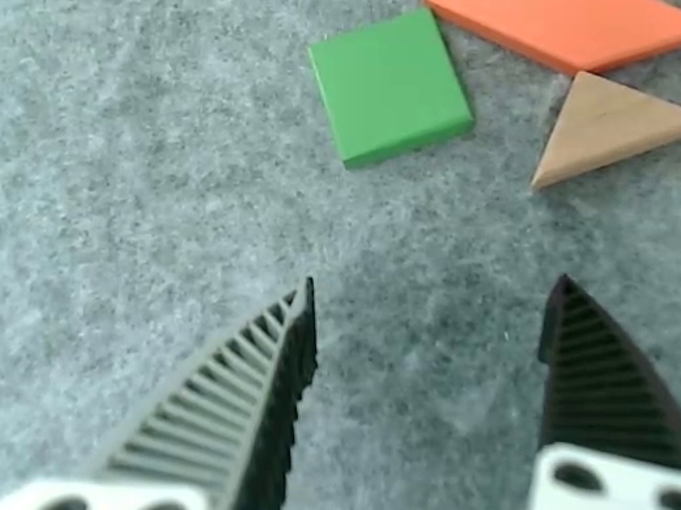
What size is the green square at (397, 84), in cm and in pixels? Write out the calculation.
Real size ≈ 3.2 cm
Endpoints: (325, 108), (454, 67)
Size in the image = √((454 − 325)² + (108 − 67)²) = 135 px
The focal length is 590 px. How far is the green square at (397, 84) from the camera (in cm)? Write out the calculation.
Distance = focal length × real size ÷ size in the image = 590 × 3.2 ÷ 135 = 14.0 cm
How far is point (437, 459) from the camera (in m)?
0.130
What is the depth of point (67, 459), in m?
0.138
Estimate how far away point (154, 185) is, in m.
0.149
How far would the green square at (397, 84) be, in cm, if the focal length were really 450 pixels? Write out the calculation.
Distance = focal length × real size ÷ size in the image = 450 × 3.2 ÷ 135 = 10.7 cm
